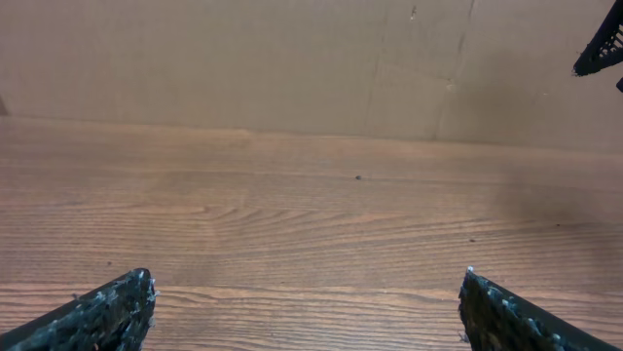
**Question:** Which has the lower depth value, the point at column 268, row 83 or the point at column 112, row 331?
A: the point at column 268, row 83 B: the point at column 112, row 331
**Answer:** B

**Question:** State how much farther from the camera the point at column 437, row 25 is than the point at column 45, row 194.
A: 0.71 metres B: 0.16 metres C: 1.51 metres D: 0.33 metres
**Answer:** B

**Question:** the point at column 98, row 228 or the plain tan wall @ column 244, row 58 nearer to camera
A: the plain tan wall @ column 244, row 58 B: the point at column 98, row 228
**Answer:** B

